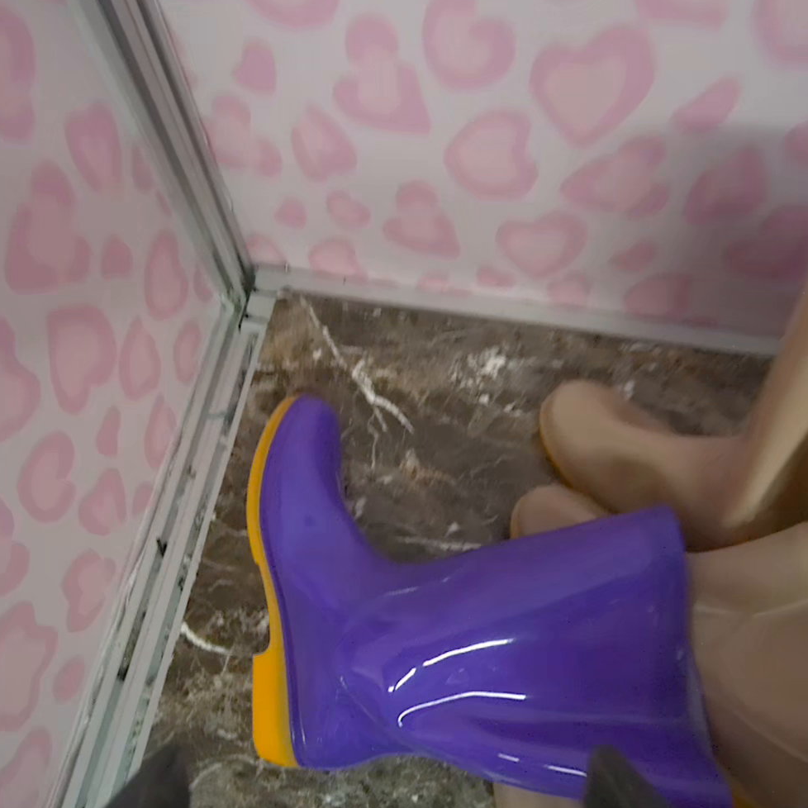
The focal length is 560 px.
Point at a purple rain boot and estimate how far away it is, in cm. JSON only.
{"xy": [503, 658], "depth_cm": 32.5}
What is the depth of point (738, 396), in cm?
47.1
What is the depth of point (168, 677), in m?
0.418
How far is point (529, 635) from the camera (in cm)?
32.7
